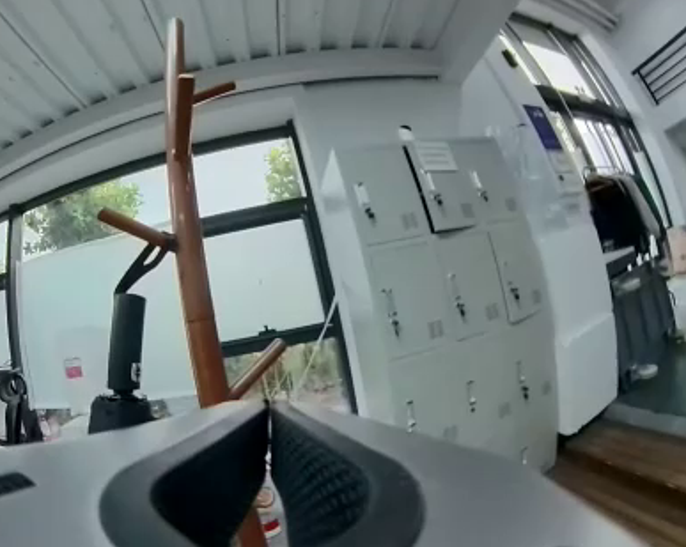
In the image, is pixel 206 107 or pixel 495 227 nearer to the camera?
pixel 495 227

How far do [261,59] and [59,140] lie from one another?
160.9cm

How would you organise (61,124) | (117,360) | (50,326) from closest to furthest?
(117,360), (61,124), (50,326)

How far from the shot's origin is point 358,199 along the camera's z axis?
42.43 inches

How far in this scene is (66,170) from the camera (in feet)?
4.174

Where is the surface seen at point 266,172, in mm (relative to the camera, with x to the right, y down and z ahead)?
(-537, -749, 1829)

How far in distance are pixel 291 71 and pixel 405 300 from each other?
1.647m

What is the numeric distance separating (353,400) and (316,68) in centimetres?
229.1

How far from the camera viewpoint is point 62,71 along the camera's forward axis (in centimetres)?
83.1

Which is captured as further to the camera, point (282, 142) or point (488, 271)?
point (282, 142)

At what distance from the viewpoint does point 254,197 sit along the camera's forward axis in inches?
70.23

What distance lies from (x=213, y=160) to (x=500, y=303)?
2.015 metres

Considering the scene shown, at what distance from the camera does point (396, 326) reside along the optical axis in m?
1.045

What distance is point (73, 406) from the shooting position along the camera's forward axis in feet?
2.678

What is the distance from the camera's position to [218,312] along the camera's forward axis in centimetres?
159.0

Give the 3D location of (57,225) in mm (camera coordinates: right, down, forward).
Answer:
(-2270, -390, 1370)

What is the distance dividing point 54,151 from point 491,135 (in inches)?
119.74

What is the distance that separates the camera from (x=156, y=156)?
1621 millimetres

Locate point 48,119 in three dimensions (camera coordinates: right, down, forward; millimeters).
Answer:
(-2110, -1192, 1045)

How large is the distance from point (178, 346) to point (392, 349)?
138.0 centimetres

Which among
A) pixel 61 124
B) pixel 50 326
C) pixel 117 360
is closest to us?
pixel 117 360

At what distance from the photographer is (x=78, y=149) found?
1.205 meters

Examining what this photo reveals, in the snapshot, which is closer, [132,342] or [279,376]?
[132,342]
